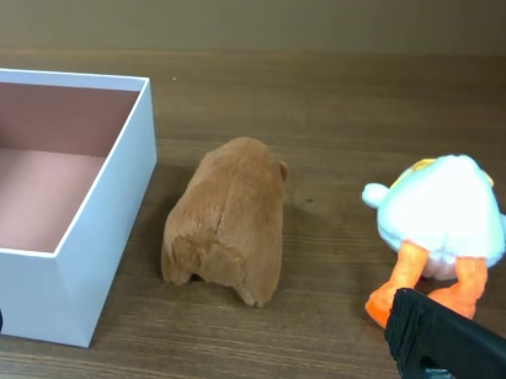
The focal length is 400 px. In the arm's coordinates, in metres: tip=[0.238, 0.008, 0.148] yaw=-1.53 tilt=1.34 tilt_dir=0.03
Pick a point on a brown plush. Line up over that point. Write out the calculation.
Brown plush: at (227, 222)
Spot straight below the gripper: below the image
Error right in the image: about 0.017 m
Error up in the image: about 0.113 m
Image right, in the arm's axes = (cos(yaw), sin(yaw)) = (cos(-1.53), sin(-1.53)) = (0.041, -0.999)
Image up, in the arm's axes = (-sin(yaw), cos(yaw)) = (0.999, 0.041)
Move = error right * image right + error up * image up = 0.017 * (0.041, -0.999) + 0.113 * (0.999, 0.041) = (0.114, -0.012) m
Target = tip + move = (0.238, 0.008) + (0.114, -0.012) = (0.352, -0.004) m
Distance to move = sqrt(0.114^2 + (-0.012)^2) = 0.115 m
Lined up to begin with (within 0.02 m)? 0.115 >= 0.02, so no
